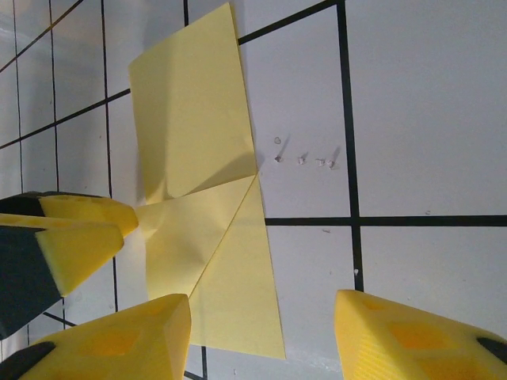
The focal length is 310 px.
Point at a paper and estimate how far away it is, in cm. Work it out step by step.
Location: (201, 221)
Opposite edges: (173, 36), (220, 347)
Apparent size = √((220 − 173)² + (347 − 36)²) = 315 px
True size ≈ 20.0 cm
Depth = focal length × true size ÷ apparent size = 310 × 20.0 ÷ 315 = 19.7 cm
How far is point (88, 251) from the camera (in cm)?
15.9
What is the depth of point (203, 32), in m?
0.189
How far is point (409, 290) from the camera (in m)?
0.124
